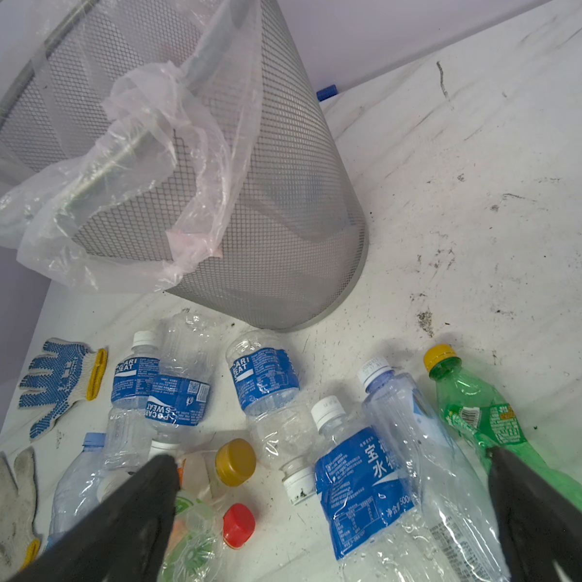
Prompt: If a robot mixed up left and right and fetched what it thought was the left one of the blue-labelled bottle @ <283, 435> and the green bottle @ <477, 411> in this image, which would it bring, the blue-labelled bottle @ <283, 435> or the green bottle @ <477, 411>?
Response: the green bottle

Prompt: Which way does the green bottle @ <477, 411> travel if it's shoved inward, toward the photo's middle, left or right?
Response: left

